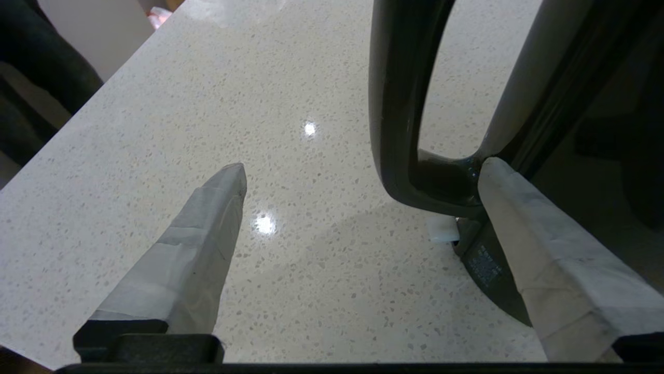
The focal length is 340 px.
- the point at 290,97 depth (from camera): 34.4 cm
- proximity winner the point at 372,331 vs the point at 566,68: the point at 566,68
- distance from camera to the point at 578,282: 8.4 cm
- the point at 591,324 distance from viewpoint: 7.8 cm
- proximity winner the point at 78,80 vs the point at 524,182: the point at 524,182
- est. distance the point at 290,97 to the point at 591,324: 31.2 cm
